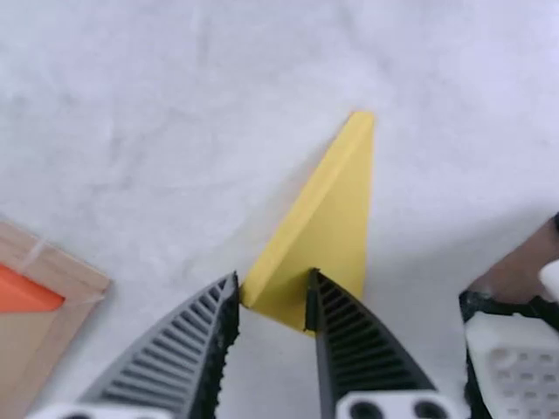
What is the true 3D distance from the spot at pixel (368, 211) to the spot at pixel (37, 364)?
A) 0.307 m B) 0.034 m C) 0.148 m D) 0.071 m
Answer: C) 0.148 m
What is the true 3D distance from the spot at pixel (346, 33) to the spot at pixel (266, 346)?
A) 0.115 m B) 0.024 m C) 0.053 m D) 0.011 m
Answer: A) 0.115 m
What is the true 3D distance from the spot at pixel (436, 208) to the spot at pixel (46, 134)?
A) 0.034 m B) 0.226 m C) 0.120 m D) 0.064 m
Answer: C) 0.120 m
